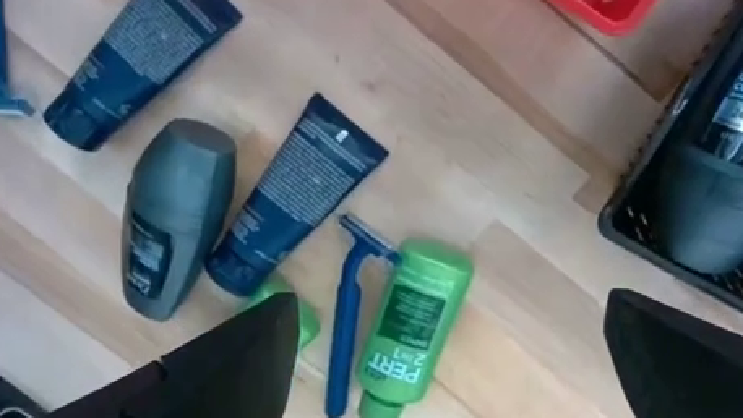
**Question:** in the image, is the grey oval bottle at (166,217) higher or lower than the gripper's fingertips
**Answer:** higher

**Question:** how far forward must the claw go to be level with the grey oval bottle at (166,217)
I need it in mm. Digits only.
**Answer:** 129

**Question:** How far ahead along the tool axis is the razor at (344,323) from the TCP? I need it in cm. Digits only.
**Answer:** 13.5

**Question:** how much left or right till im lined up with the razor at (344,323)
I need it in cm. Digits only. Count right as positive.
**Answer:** -4.5

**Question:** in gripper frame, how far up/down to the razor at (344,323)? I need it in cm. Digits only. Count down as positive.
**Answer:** 8.0

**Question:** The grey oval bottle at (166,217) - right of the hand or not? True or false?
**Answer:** false

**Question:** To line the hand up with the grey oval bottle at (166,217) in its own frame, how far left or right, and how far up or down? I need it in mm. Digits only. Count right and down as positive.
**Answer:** (-123, 23)

